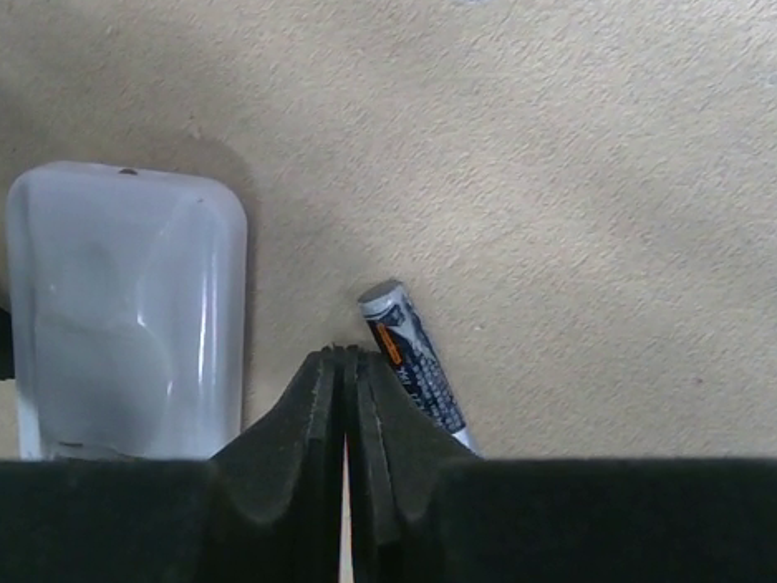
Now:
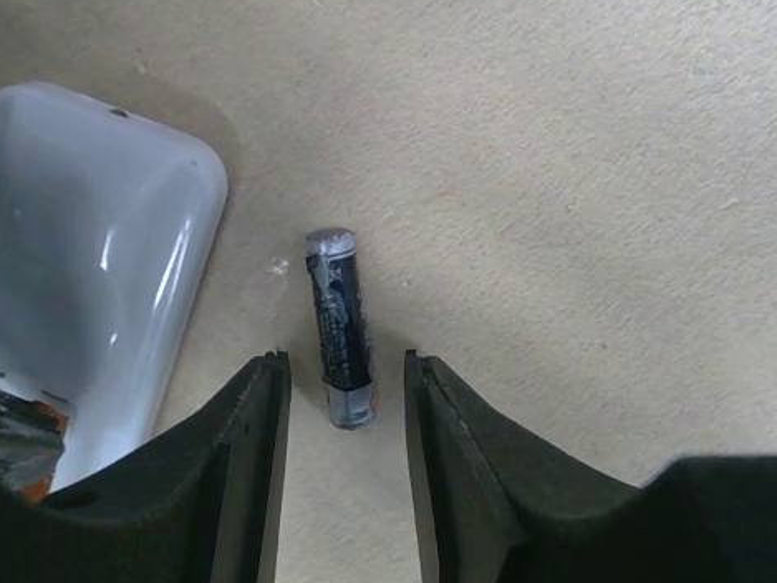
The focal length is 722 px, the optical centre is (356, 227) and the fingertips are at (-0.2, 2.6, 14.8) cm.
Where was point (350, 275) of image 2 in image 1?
[416, 325]
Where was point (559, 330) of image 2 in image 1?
[647, 366]
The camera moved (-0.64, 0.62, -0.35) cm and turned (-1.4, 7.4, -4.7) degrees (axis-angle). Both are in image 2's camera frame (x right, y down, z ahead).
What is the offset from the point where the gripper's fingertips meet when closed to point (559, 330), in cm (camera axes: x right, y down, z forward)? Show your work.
In image 1: (647, 366)
Lens distortion: small
Without the rotation = (647, 366) rotated by (1.4, -7.4, 4.7) degrees = (532, 361)
Disparity in y = 361 - 330 = 31 px
Pixels from centre = 361 - 227 = 134 px
Depth = (focal length * move down - pixels from centre * move ahead) / disparity = (722 * 0.62 - 134 * (-0.35)) / 31 = (447.64 - (-46.9)) / 31 = 494.54 / 31 = 16.0 cm
Right of the camera = (x - centre x) * depth / focal length = (559 - 356) * 16.0 / 722 = 4.5 cm
Down from the camera = (y - centre y) * depth / focal length = (330 - 227) * 16.0 / 722 = 2.3 cm
Offset = (right, down, depth) - fingertips = (4.5, 2.3, 16.0) - (-0.2, 2.6, 14.8) = (4.7, -0.3, 1.2) cm
Is that point where the fingertips would close? maybe
